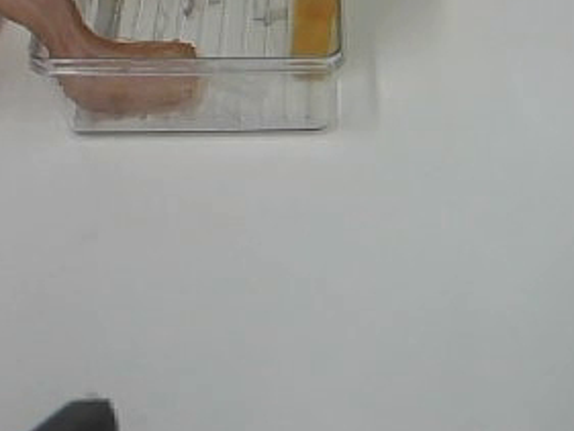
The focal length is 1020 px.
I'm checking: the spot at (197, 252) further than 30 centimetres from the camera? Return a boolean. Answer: True
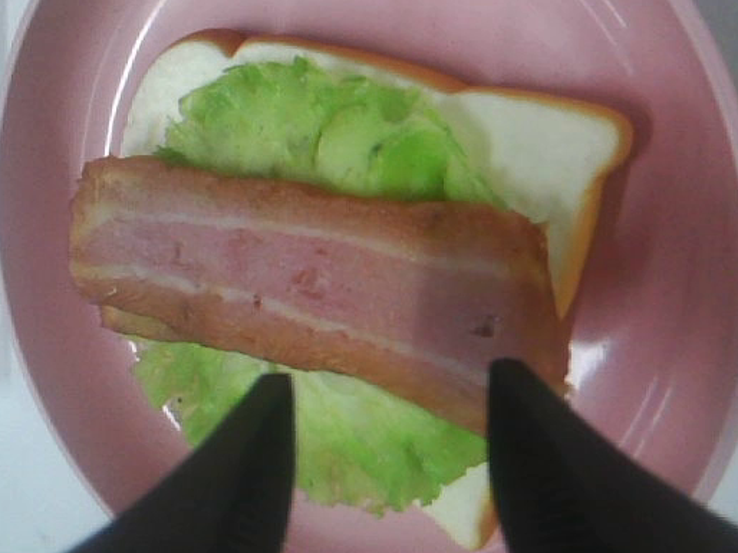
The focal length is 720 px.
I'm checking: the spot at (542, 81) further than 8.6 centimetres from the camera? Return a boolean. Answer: True
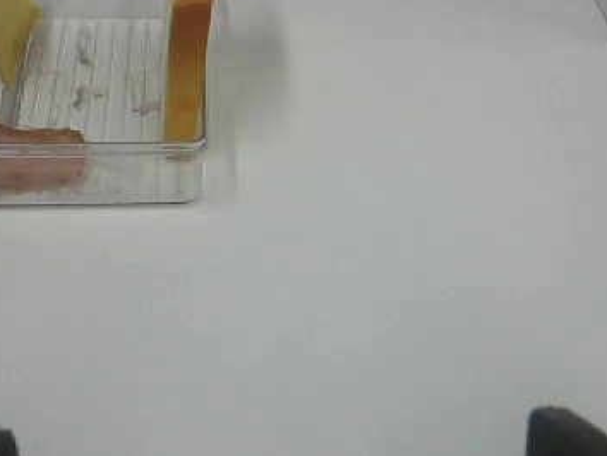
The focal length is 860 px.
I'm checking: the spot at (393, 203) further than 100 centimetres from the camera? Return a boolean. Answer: False
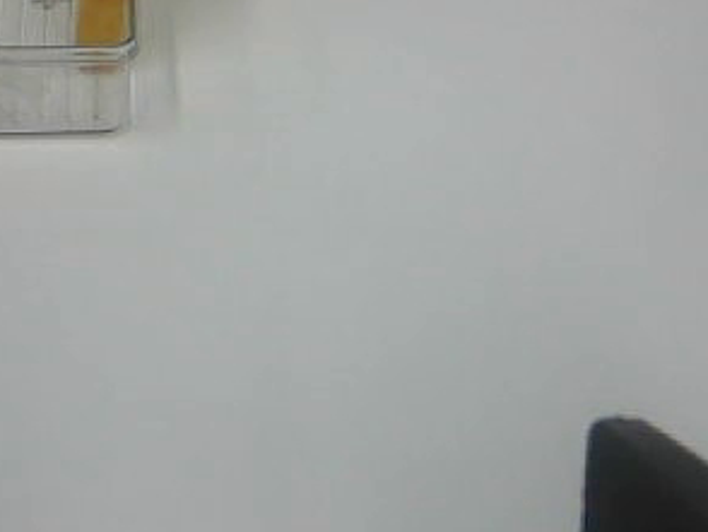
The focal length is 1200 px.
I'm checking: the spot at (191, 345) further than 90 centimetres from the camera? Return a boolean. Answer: False
